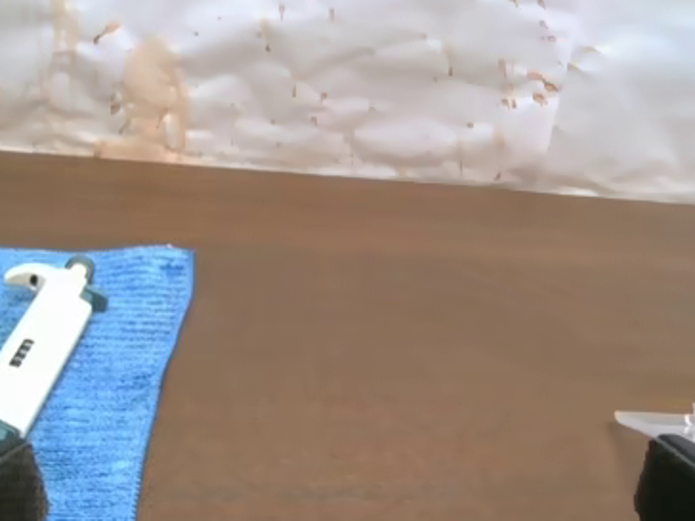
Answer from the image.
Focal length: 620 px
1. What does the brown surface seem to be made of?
Wood or wood-look material
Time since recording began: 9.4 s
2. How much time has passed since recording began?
9.4 s
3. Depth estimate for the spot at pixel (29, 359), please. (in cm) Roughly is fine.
approximately 31 centimeters
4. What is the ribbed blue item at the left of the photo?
A cloth or towel
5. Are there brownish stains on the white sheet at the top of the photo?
Yes
